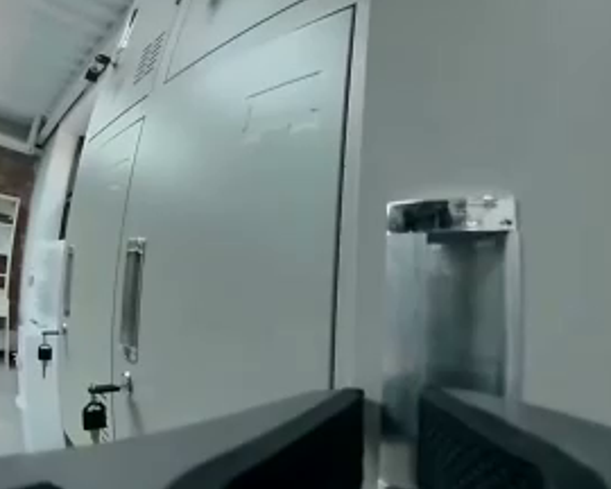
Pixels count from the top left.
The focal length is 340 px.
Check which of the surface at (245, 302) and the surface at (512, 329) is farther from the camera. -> the surface at (245, 302)
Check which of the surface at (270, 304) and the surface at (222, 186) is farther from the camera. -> the surface at (222, 186)
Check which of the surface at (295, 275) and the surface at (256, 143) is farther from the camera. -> the surface at (256, 143)
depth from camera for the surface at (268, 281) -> 20.0 cm
